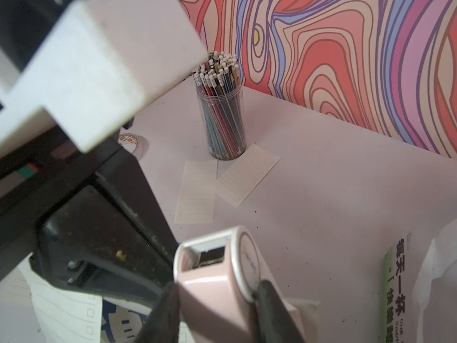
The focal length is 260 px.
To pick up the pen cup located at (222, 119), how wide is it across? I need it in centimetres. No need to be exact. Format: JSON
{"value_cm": 7}
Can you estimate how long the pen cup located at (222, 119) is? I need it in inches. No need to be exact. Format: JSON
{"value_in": 8}
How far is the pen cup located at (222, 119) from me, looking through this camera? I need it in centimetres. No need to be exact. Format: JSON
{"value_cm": 47}
